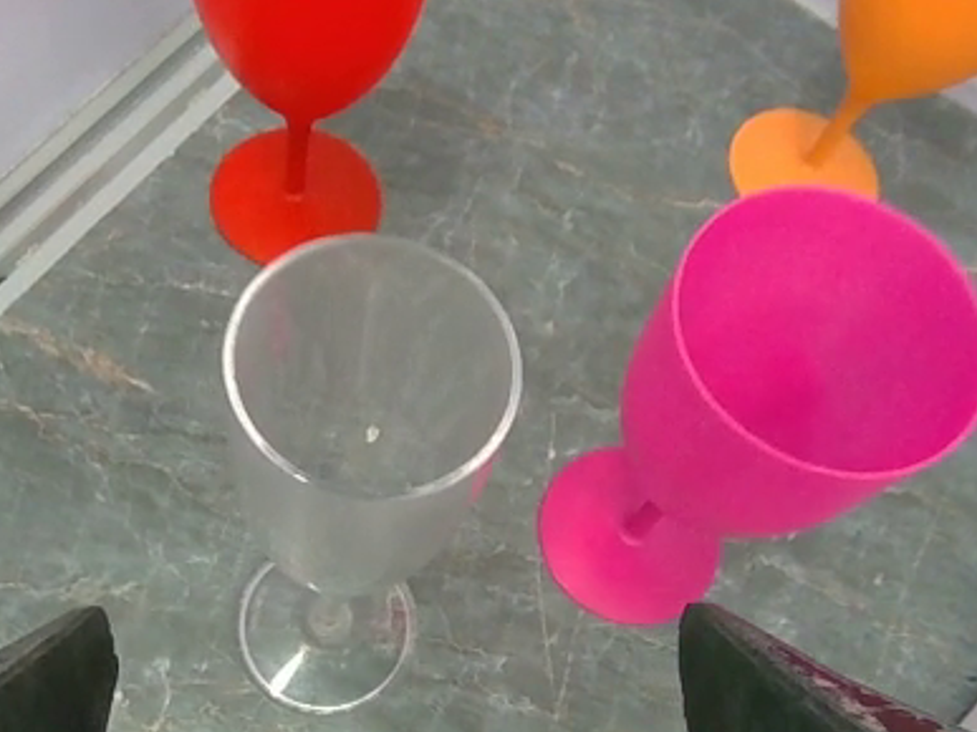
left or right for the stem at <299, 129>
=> Left, I think.
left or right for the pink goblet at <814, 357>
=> Right, I think.
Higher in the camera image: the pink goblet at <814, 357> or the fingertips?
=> In the camera image, the pink goblet at <814, 357> appears higher than the fingertips.
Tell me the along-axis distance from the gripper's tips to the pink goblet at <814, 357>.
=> 15 centimeters or so.
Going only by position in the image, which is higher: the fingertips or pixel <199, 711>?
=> The fingertips are higher in the image.
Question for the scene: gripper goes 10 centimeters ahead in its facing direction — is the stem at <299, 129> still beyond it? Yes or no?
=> yes
